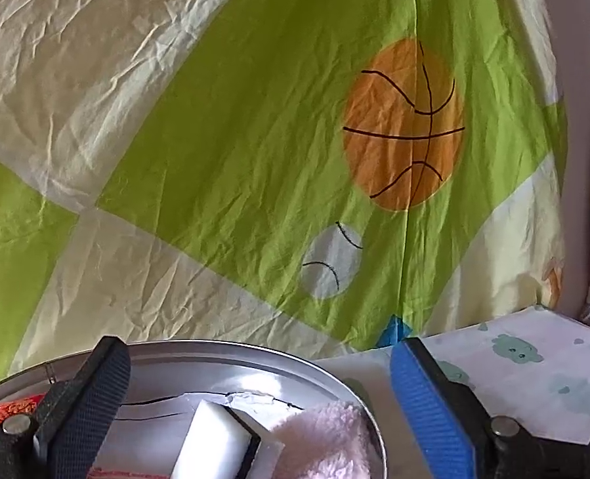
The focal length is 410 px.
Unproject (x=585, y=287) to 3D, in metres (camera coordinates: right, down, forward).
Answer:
(0.450, 0.074, 0.500)

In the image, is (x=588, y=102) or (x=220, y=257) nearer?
(x=220, y=257)

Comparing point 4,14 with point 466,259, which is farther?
point 466,259

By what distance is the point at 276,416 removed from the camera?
27.7 cm

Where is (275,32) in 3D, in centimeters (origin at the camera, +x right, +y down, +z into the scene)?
(-1.4, -18.1, 32.1)

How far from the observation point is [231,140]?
0.338 m

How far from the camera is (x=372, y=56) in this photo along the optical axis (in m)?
0.349

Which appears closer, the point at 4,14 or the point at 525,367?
the point at 4,14

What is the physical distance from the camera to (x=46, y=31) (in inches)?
9.97

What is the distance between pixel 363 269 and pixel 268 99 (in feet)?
0.595

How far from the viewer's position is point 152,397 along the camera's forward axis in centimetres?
30.6

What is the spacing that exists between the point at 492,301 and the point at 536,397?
174 mm

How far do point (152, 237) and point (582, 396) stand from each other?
1.305ft

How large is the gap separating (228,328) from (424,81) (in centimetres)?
30.7

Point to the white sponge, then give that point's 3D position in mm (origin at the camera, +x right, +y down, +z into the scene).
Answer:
(212,465), at (-34, 98, 153)

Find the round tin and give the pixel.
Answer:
(359,399)

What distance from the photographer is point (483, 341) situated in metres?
0.383

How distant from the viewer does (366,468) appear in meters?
0.162

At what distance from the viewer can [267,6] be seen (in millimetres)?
307
